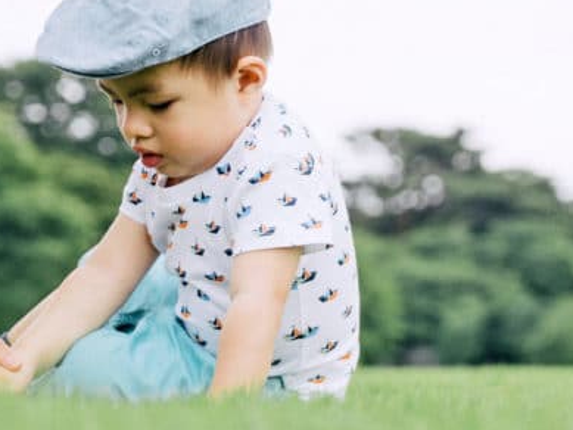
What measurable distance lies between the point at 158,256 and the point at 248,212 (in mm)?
728

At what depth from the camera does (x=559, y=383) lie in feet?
20.4

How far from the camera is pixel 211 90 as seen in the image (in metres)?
3.03

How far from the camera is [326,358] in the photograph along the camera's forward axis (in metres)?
3.22

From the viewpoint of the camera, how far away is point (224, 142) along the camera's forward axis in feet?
10.1

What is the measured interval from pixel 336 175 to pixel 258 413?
133cm

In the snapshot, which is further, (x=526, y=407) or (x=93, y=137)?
(x=93, y=137)

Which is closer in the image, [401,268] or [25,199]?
[25,199]

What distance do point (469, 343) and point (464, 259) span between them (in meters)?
3.72

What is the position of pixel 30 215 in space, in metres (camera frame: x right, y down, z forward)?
(-5.83, 0.02, 25.69)

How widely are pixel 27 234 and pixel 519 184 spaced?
710 inches

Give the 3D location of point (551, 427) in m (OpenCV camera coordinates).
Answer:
(0.48, 0.39, 2.13)

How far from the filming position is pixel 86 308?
3.31 metres

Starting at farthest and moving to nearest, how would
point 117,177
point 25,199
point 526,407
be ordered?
point 117,177, point 25,199, point 526,407

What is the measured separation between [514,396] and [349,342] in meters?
0.93

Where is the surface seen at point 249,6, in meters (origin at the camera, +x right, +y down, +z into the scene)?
(-0.10, -0.56, 3.09)

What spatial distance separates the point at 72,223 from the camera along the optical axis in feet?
86.4

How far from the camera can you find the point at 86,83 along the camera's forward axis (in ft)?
111

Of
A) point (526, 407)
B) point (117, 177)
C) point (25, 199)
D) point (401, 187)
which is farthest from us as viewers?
point (401, 187)

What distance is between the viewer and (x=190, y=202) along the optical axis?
3161 millimetres

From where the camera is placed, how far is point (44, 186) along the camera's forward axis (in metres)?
27.2

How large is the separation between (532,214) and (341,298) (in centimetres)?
3445

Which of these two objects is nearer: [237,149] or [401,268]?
[237,149]
